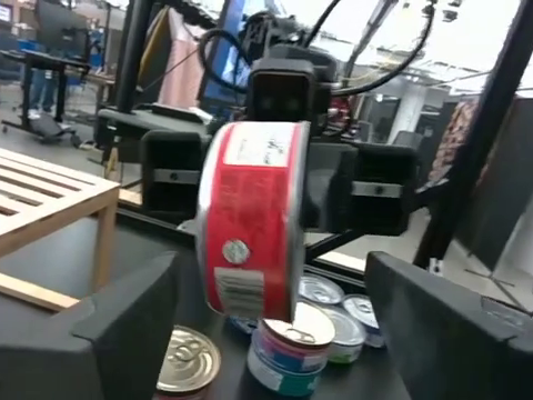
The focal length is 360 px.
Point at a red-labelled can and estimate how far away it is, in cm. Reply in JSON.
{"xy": [250, 231], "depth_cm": 12.6}
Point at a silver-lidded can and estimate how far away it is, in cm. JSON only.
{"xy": [355, 303], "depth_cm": 54.4}
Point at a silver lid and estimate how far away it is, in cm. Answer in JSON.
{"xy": [192, 359], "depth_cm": 34.5}
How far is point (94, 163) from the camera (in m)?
3.61
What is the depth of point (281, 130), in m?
0.14
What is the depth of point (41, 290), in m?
0.44
